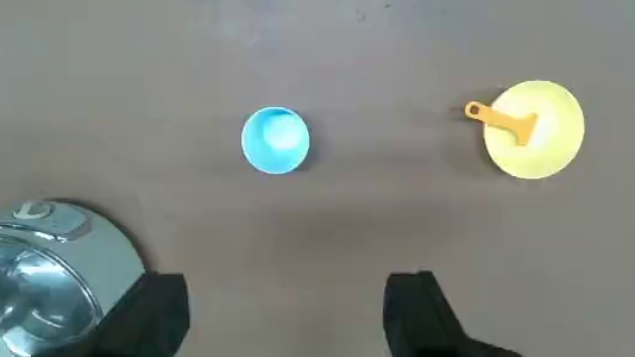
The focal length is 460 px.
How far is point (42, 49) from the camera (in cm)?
59.2
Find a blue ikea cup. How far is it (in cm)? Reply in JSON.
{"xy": [277, 139], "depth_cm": 59.6}
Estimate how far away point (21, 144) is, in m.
0.613
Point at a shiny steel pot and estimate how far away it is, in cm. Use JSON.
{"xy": [25, 269], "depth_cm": 56.9}
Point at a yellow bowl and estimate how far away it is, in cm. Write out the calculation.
Pixel: (553, 139)
Endpoints: (534, 81), (534, 179)
Span in pixels = 179 − 81 = 98 px
Physical span ≈ 11.9 cm
Depth = focal length × physical span / span in pixels = 460 × 11.9 / 98 = 55.9 cm
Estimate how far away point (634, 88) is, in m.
0.582
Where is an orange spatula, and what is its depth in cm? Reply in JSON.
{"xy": [503, 119], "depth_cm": 55.8}
